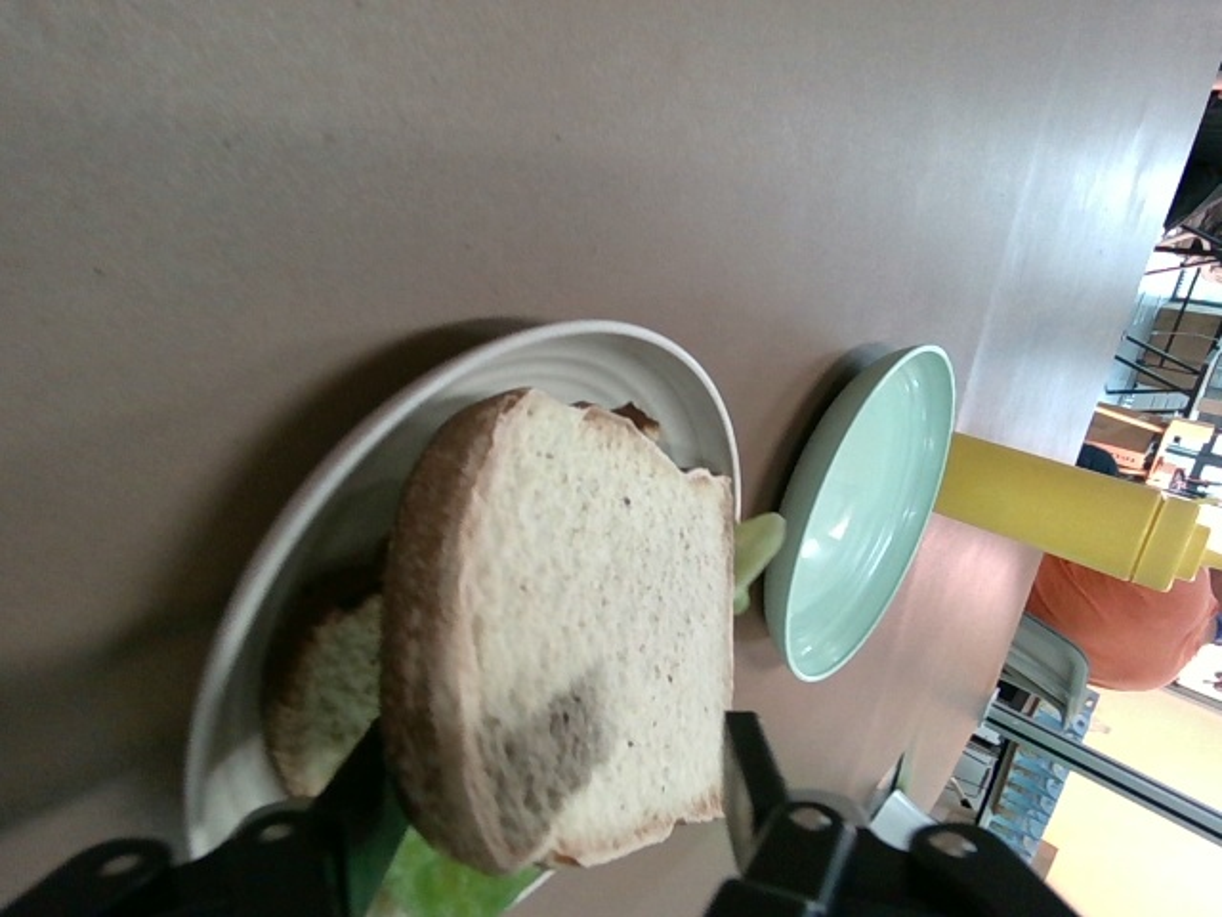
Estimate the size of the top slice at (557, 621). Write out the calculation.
Actual span ≈ 9.4 cm
Edges: (553, 861), (561, 401)
Span in the image = √((561 − 553)² + (861 − 401)²) = 460 px
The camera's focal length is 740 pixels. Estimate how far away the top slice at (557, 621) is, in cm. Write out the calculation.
Depth = focal length × actual span / span in the image = 740 × 9.4 / 460 = 15.1 cm
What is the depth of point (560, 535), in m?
0.152
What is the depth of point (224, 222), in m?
0.144
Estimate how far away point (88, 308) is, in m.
0.132
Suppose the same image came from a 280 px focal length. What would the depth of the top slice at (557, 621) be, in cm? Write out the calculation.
Depth = focal length × actual span / span in the image = 280 × 9.4 / 460 = 5.7 cm
